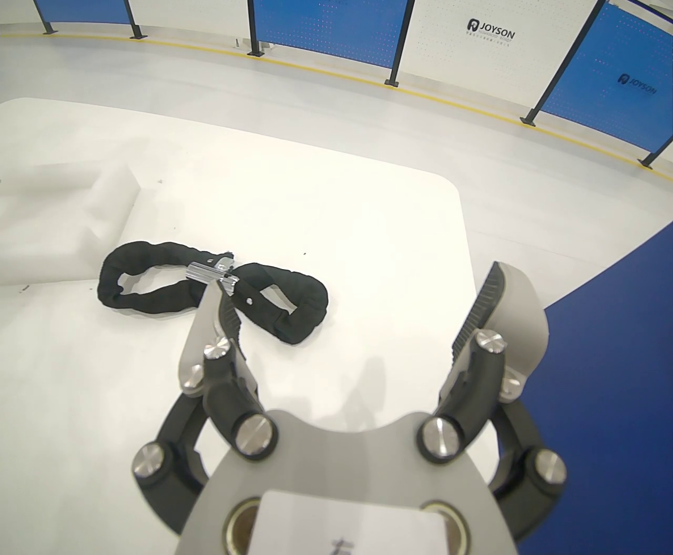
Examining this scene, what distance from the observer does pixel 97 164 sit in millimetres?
311

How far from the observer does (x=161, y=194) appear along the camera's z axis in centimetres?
35.0

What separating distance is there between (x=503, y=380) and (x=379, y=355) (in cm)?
19.0

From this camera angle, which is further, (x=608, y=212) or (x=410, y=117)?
(x=410, y=117)

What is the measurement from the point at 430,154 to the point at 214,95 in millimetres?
1746

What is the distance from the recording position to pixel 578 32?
177.2 cm

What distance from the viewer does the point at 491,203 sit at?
4.958 feet

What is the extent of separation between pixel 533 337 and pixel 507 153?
2395 mm

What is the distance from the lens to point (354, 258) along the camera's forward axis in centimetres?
33.5

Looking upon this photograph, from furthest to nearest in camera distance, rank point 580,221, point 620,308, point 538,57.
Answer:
point 538,57 > point 580,221 > point 620,308

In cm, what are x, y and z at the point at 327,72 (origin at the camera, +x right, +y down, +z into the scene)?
(-16.9, -200.2, 251.0)

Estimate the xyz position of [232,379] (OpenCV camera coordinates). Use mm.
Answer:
(-34, 34, 75)

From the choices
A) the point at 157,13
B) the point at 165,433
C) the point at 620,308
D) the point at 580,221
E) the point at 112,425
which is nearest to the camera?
the point at 165,433

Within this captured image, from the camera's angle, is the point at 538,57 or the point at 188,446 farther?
the point at 538,57

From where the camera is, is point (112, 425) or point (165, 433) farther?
point (112, 425)

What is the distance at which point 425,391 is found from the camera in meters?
0.251

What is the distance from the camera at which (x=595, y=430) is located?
0.293 metres

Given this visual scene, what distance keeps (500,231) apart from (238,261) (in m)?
1.452

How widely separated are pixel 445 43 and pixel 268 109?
167.3 cm

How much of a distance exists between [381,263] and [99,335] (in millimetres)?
321

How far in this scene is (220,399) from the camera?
7.0 centimetres

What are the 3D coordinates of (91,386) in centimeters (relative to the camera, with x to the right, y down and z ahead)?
(-22.7, 10.6, 20.5)

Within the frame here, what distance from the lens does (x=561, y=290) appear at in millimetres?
1185
